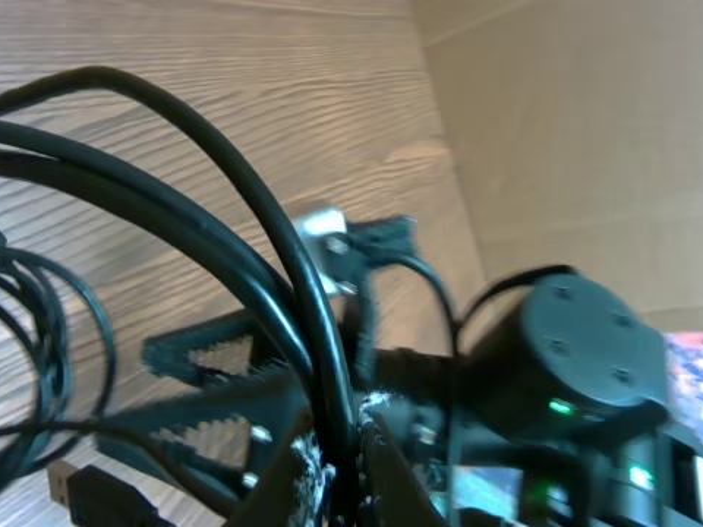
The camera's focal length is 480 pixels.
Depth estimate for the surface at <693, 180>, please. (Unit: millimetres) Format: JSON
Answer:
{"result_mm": 733}
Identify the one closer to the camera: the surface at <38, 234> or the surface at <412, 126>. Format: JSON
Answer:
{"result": "surface at <38, 234>"}
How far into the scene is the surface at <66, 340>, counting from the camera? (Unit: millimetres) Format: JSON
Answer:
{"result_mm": 316}
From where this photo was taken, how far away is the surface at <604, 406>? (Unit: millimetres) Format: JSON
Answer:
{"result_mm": 181}
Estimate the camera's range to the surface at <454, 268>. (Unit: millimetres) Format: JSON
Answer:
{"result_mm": 853}
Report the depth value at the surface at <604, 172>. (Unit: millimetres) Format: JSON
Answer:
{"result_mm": 793}
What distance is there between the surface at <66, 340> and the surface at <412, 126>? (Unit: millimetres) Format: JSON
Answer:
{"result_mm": 621}
